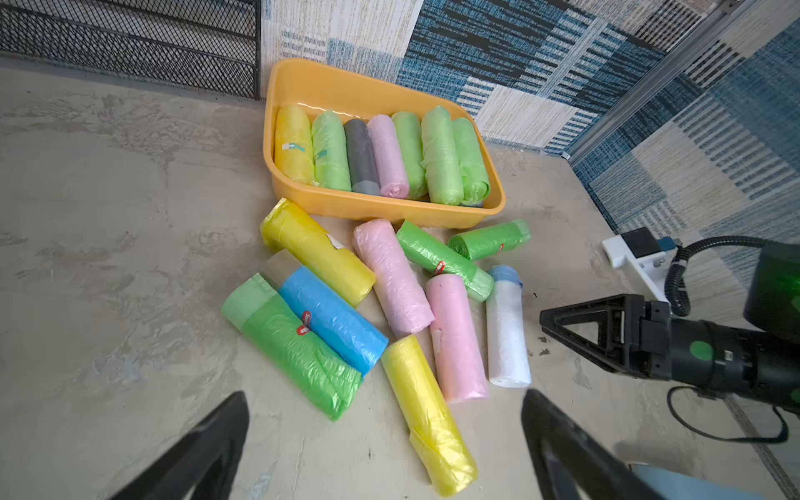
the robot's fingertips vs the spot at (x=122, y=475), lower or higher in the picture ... higher
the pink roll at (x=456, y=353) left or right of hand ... right
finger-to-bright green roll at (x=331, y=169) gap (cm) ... 31
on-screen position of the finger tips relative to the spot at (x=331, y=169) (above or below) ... below
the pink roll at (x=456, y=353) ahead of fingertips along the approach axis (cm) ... 16
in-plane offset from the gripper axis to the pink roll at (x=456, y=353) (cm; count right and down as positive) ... (8, 15)
